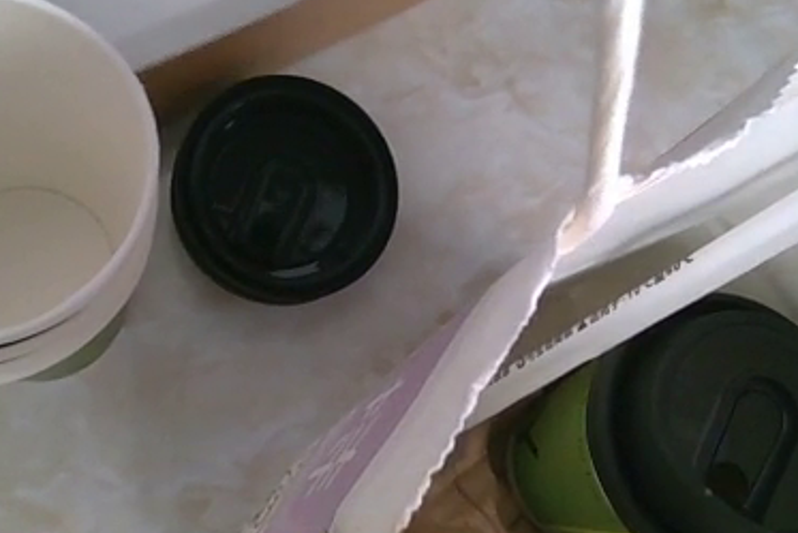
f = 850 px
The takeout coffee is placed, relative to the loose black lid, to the right in this shot.
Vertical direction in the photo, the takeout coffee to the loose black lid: up.
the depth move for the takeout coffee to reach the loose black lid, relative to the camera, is farther
